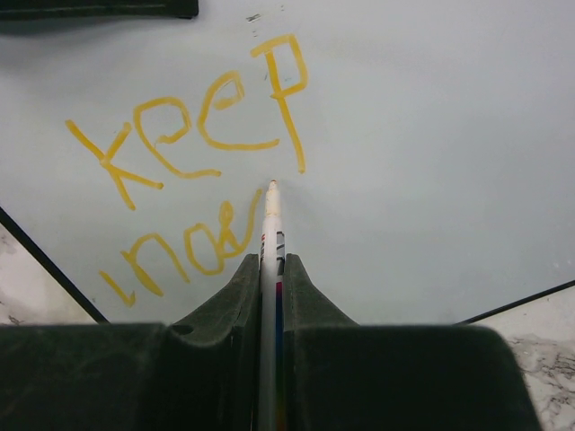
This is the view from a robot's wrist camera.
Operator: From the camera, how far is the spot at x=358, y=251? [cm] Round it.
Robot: 23
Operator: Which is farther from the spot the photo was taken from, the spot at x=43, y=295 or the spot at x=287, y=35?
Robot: spot at x=43, y=295
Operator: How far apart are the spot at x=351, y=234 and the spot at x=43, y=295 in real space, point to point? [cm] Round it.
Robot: 32
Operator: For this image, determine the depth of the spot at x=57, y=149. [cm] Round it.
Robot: 16
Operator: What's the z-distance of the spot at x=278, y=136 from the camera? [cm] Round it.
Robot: 18
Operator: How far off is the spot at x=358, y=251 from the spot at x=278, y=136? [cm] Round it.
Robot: 9
